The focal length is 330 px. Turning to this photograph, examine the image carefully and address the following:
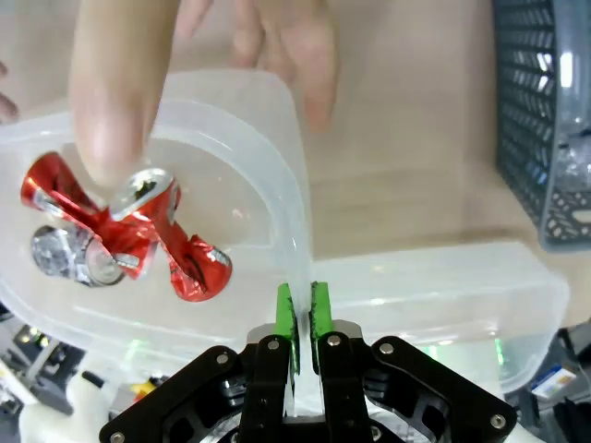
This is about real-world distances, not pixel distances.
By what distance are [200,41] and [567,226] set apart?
0.381 meters

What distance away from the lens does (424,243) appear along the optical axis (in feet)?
1.202

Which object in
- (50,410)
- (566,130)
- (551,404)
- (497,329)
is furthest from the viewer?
(551,404)

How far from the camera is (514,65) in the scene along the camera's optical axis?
0.214 m

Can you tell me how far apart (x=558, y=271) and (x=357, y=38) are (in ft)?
1.298

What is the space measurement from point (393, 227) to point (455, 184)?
0.084 m

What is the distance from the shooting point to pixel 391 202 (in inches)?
13.61

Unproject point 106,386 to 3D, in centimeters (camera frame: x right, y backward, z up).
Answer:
(-42.9, -61.8, -35.7)

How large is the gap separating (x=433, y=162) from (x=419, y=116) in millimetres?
51

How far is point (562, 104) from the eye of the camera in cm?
16.2

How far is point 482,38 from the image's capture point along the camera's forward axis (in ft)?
0.802

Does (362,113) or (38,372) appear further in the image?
(38,372)

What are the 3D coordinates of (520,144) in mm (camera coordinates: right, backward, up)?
(192, -236, 72)

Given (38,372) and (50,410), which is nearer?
(50,410)

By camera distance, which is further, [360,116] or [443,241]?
[443,241]

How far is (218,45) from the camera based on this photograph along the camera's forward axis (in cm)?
28.3

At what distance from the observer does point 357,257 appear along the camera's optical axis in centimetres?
38.7

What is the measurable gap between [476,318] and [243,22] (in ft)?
1.527

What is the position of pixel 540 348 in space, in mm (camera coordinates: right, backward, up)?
(300, -315, -146)

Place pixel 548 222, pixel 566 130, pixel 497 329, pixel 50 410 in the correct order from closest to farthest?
pixel 548 222
pixel 566 130
pixel 497 329
pixel 50 410

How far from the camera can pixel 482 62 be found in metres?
0.256

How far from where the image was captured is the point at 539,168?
204 millimetres

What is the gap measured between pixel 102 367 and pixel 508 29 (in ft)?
2.965
